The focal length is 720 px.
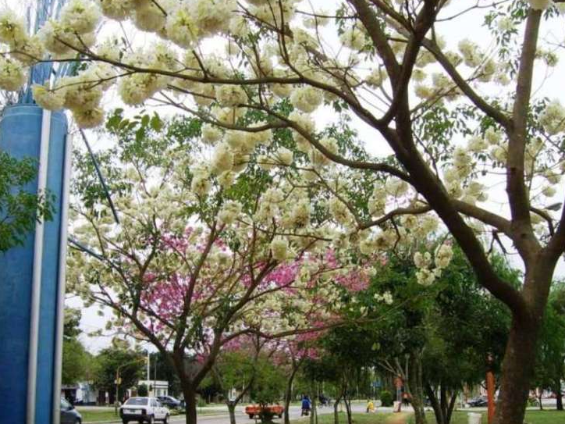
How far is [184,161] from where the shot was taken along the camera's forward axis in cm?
1072

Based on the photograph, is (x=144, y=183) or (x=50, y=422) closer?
(x=50, y=422)

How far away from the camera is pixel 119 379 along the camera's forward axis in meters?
50.6

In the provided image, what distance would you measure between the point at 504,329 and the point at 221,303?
803cm

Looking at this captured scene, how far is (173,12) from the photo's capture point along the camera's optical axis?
3601 mm

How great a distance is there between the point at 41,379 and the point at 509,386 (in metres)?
5.97

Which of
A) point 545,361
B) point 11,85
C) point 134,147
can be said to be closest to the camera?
point 11,85

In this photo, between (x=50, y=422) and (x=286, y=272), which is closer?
(x=50, y=422)

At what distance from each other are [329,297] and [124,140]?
16.1ft

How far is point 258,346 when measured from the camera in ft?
56.1

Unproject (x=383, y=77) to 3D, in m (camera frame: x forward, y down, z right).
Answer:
(5.47, -1.01, 0.76)

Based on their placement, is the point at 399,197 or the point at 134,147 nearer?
the point at 399,197

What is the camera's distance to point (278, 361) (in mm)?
23647

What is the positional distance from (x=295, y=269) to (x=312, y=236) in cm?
741

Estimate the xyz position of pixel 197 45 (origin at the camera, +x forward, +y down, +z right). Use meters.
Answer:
(3.73, -0.85, -0.43)

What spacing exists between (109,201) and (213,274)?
2864 millimetres

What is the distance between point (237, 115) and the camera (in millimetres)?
4869

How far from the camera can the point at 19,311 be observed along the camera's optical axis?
835cm

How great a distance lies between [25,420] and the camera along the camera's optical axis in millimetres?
8227

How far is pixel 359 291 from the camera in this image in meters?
13.1

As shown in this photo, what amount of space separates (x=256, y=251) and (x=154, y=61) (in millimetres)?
7031

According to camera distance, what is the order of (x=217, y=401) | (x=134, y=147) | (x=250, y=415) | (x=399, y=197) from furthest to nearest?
1. (x=217, y=401)
2. (x=250, y=415)
3. (x=134, y=147)
4. (x=399, y=197)

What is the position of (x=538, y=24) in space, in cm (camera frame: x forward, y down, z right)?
(518, -134, 184)
